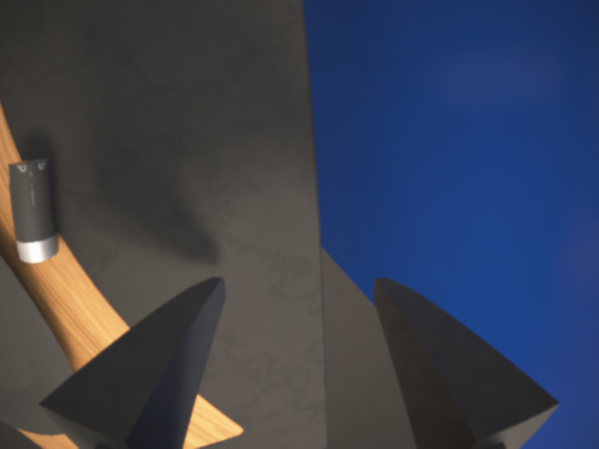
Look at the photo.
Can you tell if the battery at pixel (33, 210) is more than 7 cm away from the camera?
Yes.
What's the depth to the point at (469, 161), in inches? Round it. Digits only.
10
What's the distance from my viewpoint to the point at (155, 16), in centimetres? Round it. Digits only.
10
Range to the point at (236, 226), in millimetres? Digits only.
148
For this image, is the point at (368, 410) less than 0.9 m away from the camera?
No.
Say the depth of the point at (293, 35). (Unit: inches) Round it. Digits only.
5
